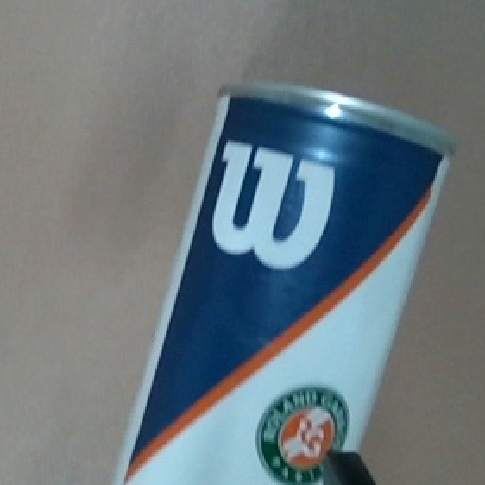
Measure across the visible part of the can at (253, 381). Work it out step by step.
True size ~ 6.6 cm
Endpoints: (151, 353), (368, 414)
Size in pixels = sqrt((368 - 151)**2 + (414 - 353)**2) = 225 px
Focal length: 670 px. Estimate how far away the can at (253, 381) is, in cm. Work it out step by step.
Distance from the camera = focal length * true size / size in pixels = 670 * 6.6 / 225 = 19.7 cm
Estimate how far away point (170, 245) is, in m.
0.258
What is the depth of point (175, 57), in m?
0.254
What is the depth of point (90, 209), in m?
0.259
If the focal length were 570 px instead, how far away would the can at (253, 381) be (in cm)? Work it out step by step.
Distance from the camera = focal length * true size / size in pixels = 570 * 6.6 / 225 = 16.7 cm
